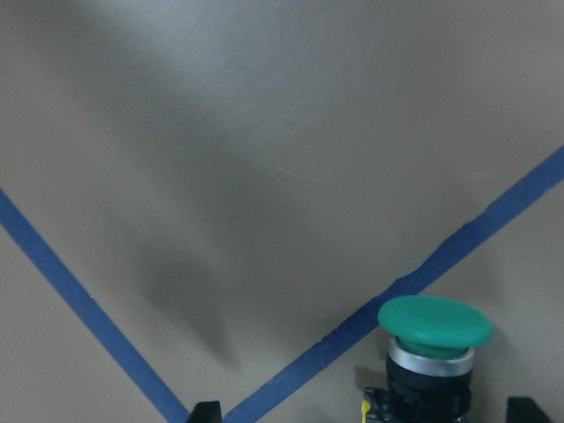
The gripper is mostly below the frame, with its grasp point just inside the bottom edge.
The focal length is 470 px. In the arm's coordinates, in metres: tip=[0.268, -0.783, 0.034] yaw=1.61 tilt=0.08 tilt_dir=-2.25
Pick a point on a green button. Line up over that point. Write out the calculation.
Green button: pixel (434, 327)
Going straight down, the gripper lands at: (359, 378)
Gap right in the image ≈ 0.025 m
Gap up in the image ≈ 0.030 m
Image right, in the arm's axes = (cos(yaw), sin(yaw)) = (cos(1.61), sin(1.61)) = (-0.039, 0.999)
Image up, in the arm's axes = (-sin(yaw), cos(yaw)) = (-0.999, -0.039)
Move = gap right · image right + gap up · image up = 0.025 · (-0.039, 0.999) + 0.030 · (-0.999, -0.039) = (-0.031, 0.024) m
New position = tip + move = (0.268, -0.783) + (-0.031, 0.024) = (0.237, -0.759) m
Length of the move = √((-0.031)² + 0.024²) = 0.039 m
Lined up to begin with (within 0.02 m)? 0.039 ≥ 0.02, so no
